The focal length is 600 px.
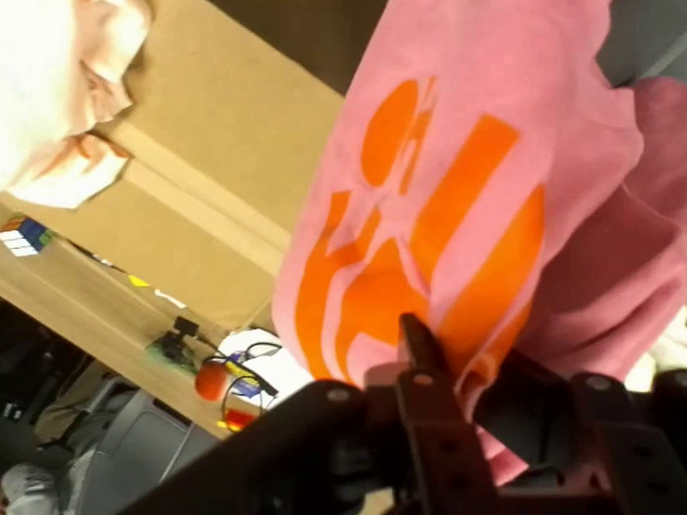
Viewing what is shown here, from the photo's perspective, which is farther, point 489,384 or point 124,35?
point 124,35

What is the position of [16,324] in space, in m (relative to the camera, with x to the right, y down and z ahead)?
(-1.267, 0.260, 2.325)

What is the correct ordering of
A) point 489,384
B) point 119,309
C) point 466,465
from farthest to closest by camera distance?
point 119,309
point 489,384
point 466,465

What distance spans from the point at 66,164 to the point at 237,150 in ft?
0.531

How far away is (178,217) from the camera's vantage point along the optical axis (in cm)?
58.7

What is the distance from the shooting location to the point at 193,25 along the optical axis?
43.7cm

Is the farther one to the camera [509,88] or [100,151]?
[100,151]

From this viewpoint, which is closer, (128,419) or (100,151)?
(100,151)

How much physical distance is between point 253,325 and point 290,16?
770mm

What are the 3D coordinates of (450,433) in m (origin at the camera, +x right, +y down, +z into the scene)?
(0.018, 0.030, 0.101)

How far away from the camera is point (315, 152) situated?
0.485 meters

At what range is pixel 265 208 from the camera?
1.787ft

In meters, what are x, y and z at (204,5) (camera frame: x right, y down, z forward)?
(-0.097, -0.176, 0.424)

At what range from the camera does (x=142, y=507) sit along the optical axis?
89 mm

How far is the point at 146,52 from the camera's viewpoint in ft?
1.517

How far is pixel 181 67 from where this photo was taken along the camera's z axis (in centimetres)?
46.5

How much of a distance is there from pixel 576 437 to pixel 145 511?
0.237ft

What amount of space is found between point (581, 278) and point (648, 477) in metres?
0.075

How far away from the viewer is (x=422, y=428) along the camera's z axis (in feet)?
0.337

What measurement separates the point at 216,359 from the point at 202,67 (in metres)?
0.922

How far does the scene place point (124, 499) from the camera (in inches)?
79.47

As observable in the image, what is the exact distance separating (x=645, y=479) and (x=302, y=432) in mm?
55

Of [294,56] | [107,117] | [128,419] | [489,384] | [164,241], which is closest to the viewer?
[489,384]
